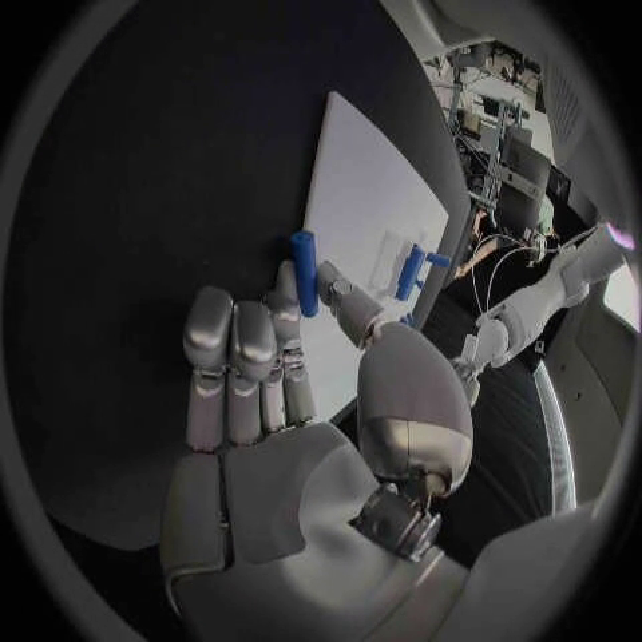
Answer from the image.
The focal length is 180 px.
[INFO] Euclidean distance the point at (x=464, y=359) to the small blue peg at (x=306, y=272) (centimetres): 43
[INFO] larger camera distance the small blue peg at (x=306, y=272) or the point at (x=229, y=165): small blue peg at (x=306, y=272)
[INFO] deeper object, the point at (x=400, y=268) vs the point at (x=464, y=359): point at (x=464, y=359)
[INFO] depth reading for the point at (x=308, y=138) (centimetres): 9
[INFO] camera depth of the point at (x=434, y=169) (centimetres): 19
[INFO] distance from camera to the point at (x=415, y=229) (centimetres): 22
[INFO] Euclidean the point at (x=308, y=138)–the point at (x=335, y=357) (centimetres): 19
